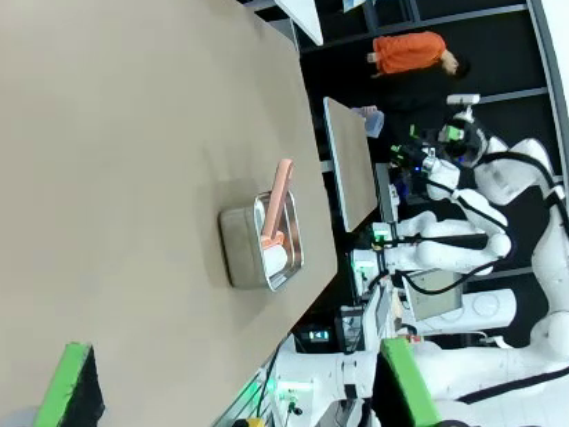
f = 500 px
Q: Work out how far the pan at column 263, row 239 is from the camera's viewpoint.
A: 2.1 ft.
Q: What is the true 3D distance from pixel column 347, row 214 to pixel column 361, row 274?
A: 0.9 ft.
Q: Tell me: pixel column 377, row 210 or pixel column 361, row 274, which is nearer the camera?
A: Pixel column 361, row 274.
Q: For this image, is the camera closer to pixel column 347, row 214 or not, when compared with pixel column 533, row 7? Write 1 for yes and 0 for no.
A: 1
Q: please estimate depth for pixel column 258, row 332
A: 2.3 ft.
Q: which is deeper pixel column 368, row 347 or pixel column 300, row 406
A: Pixel column 368, row 347.
